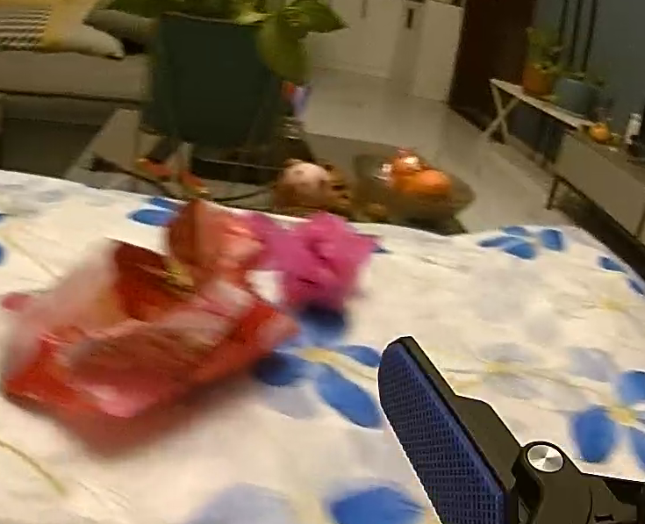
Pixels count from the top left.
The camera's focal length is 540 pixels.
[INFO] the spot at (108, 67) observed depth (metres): 1.58
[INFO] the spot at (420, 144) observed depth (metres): 3.03
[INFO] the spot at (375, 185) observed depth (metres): 0.90
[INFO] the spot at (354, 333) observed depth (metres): 0.34
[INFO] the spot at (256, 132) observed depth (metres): 0.62
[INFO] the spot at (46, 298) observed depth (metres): 0.20
